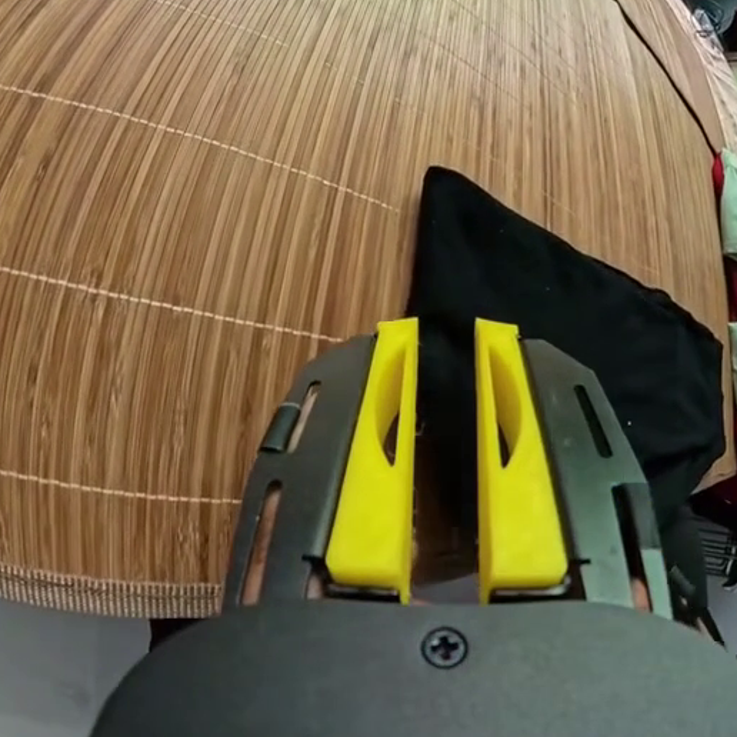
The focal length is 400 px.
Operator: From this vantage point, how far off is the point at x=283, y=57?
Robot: 147 millimeters
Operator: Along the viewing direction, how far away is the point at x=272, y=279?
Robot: 148 millimeters
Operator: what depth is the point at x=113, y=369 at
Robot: 120 millimeters
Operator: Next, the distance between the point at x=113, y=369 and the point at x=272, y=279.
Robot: 65 millimeters
